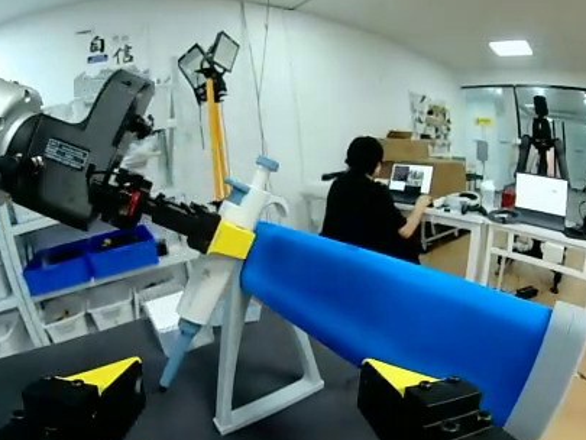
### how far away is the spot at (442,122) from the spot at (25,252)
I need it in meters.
5.40

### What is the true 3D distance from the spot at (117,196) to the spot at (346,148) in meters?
3.21

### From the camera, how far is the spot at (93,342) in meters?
0.51

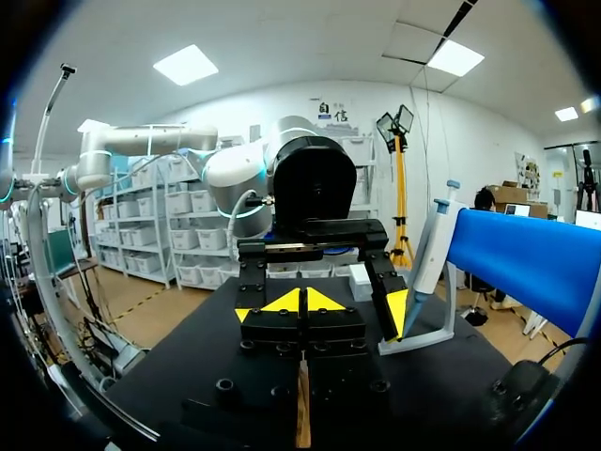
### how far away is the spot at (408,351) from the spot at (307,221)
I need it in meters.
0.33

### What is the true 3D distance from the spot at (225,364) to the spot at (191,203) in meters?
2.11

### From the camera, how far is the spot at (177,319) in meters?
1.42

